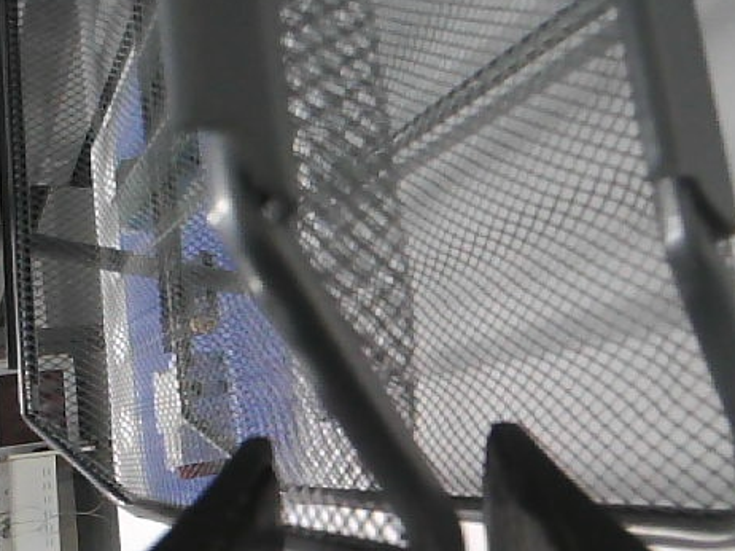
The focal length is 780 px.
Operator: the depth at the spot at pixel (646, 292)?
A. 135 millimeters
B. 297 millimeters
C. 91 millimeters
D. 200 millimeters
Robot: D
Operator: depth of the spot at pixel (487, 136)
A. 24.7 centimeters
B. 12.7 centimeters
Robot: A
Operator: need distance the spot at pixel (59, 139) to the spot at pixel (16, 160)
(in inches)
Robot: 0.7 inches
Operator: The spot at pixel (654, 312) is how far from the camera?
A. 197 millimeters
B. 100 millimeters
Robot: A
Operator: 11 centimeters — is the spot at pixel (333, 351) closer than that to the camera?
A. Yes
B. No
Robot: A
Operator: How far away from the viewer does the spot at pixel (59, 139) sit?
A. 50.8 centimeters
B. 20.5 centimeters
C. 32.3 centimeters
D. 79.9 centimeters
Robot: C
